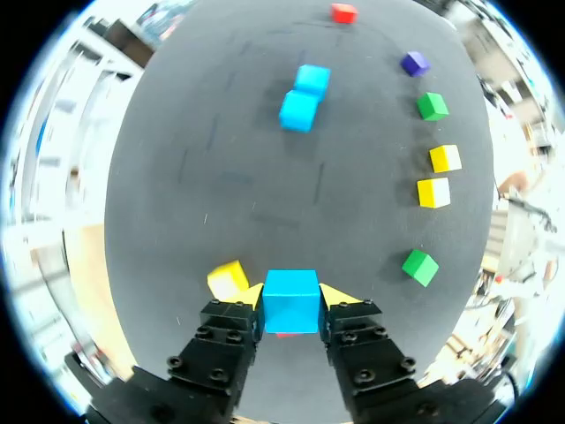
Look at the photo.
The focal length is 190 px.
How far is the point at (x=280, y=162) from where the picture was taken?
Options: 190 mm | 405 mm
=> 190 mm
How far is the point at (x=196, y=357) from where the picture was taken?
Options: 64 mm | 131 mm | 92 mm | 45 mm
=> 45 mm
How far is the point at (x=158, y=289) from where the picture was taken?
Options: 678 mm | 115 mm | 208 mm | 375 mm
=> 208 mm
How far is the point at (x=232, y=291) from where the picture was taken?
Options: 171 mm | 86 mm | 43 mm | 341 mm
=> 171 mm
